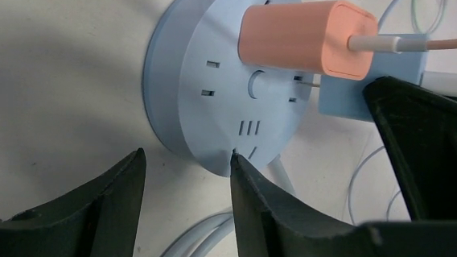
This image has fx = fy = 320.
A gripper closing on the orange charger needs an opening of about 26 millimetres.
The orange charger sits 120 millimetres from the camera.
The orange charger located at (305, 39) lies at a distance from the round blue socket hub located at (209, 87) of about 45 millimetres.
